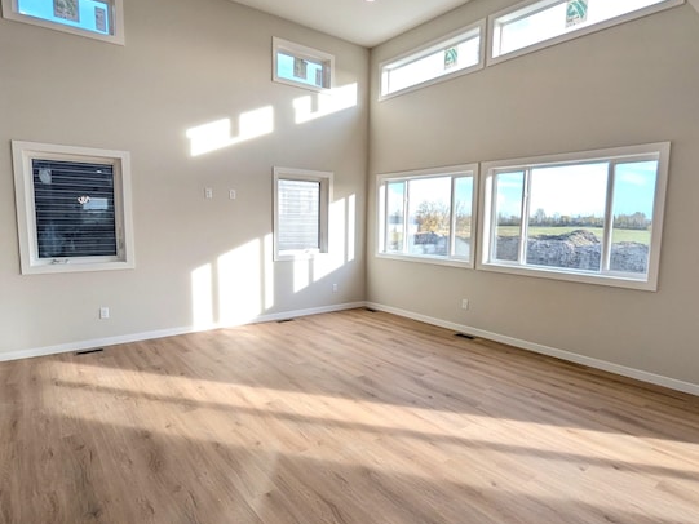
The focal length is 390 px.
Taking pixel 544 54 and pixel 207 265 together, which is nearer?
pixel 544 54

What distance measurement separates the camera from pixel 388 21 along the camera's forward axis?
17.8ft

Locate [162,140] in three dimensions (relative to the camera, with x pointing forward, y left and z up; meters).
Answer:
(4.66, 2.21, 1.44)

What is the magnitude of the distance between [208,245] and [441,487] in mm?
4000

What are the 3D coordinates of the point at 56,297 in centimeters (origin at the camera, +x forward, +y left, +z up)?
(420, 311, -38)

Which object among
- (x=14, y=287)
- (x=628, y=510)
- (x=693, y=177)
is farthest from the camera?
(x=14, y=287)

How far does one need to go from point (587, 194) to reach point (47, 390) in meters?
5.35

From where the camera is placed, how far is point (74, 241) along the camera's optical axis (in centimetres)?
439

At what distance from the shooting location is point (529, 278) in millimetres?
4514

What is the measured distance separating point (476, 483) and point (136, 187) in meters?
4.45

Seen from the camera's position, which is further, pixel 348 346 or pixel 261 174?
pixel 261 174

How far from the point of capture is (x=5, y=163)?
3837mm

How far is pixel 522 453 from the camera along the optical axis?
252 centimetres

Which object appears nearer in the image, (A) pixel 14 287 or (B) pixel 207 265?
(A) pixel 14 287

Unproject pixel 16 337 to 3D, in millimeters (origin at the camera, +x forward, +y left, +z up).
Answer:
(4037, 3390, -768)

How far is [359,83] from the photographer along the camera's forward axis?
630 cm

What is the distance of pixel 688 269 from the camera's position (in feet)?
11.1

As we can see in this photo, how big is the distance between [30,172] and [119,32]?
176cm

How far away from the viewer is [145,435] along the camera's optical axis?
267 centimetres

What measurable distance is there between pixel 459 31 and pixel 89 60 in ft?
14.1

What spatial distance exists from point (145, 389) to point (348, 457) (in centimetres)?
198

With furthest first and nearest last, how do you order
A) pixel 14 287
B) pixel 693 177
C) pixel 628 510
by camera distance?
pixel 14 287 → pixel 693 177 → pixel 628 510

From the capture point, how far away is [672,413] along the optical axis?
3.06 metres
